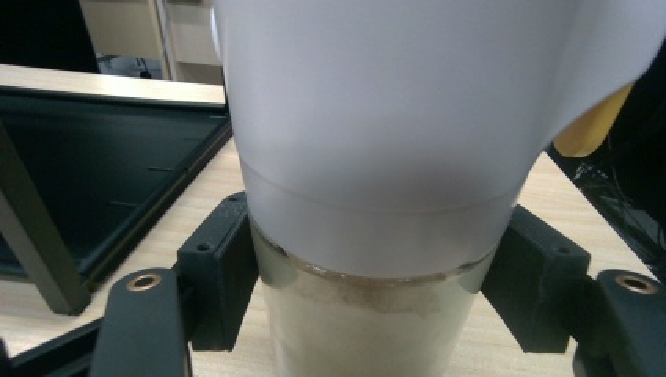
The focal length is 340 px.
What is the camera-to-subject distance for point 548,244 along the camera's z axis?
7.6 cm

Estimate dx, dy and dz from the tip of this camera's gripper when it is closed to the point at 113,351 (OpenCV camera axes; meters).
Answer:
(-0.043, 0.019, -0.060)

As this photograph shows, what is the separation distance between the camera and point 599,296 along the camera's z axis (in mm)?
67

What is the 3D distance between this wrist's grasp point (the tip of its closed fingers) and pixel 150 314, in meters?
0.069

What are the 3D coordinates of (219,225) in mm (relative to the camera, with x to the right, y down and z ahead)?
(-28, 9, 83)

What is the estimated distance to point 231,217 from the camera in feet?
0.283

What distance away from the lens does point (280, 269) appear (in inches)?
2.95

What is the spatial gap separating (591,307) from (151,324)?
8.4 centimetres

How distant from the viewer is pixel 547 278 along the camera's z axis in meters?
0.074

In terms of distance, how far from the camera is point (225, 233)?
79 mm

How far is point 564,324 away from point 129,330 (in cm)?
8.9

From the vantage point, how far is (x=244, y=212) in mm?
89

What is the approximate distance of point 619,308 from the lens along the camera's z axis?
0.061 m

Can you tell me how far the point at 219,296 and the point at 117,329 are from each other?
0.021m

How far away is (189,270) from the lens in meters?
0.074

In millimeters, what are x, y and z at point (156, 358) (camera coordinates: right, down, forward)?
(-27, 26, 51)

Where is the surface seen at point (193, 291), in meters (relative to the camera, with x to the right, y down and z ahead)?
(-0.030, 0.022, 0.074)

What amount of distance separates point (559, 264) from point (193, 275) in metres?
0.078
